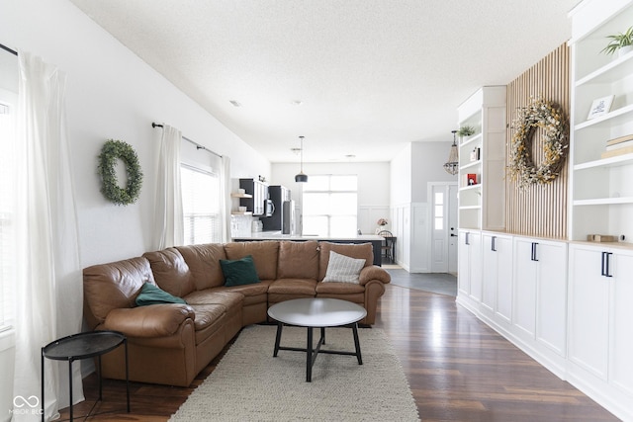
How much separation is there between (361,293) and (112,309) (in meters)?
2.60

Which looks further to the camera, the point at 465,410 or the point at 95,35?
the point at 95,35

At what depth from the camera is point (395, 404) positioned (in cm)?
229

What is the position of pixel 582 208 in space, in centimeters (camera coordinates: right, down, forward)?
(224, -3, 270)

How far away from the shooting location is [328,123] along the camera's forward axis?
5.80 meters

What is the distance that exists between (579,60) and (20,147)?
427 centimetres

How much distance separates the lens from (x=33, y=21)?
7.19ft

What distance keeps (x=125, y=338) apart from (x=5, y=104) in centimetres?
170

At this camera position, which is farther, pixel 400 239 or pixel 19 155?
pixel 400 239

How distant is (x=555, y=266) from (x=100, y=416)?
12.3 feet

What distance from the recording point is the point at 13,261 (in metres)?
2.04

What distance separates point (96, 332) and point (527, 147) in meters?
4.41

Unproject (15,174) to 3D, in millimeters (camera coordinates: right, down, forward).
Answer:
(-1914, -233, 2027)

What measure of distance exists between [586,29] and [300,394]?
366 centimetres

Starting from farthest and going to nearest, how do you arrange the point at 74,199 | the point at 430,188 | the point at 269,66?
the point at 430,188, the point at 269,66, the point at 74,199

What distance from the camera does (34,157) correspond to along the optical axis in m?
2.07

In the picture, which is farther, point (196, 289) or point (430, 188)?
point (430, 188)

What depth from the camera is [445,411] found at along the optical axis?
2.23 metres

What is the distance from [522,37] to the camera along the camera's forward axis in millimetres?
2980

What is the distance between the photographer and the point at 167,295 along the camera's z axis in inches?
113

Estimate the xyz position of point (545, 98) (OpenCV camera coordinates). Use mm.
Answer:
(2433, -1198, 3391)

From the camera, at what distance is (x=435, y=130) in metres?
6.45

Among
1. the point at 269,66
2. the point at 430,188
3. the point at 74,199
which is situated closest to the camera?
the point at 74,199
